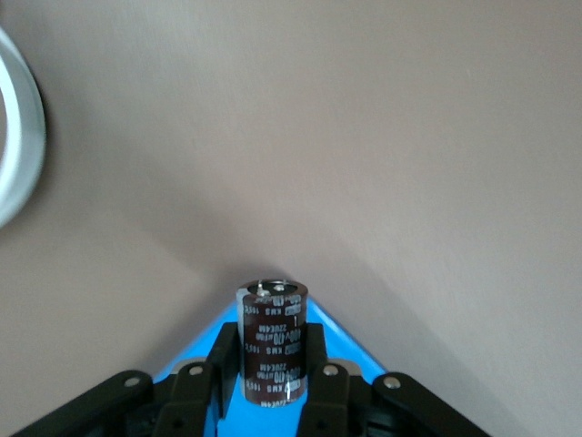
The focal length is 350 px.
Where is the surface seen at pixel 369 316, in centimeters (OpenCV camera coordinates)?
(5.6, 7.0, 26.2)

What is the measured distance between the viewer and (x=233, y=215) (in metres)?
0.247

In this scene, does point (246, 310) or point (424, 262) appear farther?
point (424, 262)

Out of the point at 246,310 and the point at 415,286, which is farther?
the point at 415,286

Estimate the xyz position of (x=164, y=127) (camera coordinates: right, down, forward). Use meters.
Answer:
(-0.087, -0.063, 0.236)

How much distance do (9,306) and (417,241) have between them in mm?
295

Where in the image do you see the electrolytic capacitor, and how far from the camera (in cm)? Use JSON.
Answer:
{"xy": [271, 340], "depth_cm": 13.9}

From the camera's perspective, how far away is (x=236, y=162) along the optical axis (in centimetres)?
24.2

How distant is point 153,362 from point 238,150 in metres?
0.167

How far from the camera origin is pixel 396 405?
9.9 centimetres

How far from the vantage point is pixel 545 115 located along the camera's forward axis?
0.817 feet

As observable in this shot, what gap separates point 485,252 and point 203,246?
20.7cm

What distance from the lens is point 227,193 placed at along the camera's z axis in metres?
0.244

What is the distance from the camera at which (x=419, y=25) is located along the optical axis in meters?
0.236

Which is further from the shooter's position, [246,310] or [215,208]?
[215,208]

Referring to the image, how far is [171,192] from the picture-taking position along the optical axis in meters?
0.242

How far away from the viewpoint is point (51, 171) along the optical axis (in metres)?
0.235

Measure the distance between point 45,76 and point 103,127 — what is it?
4.7 cm
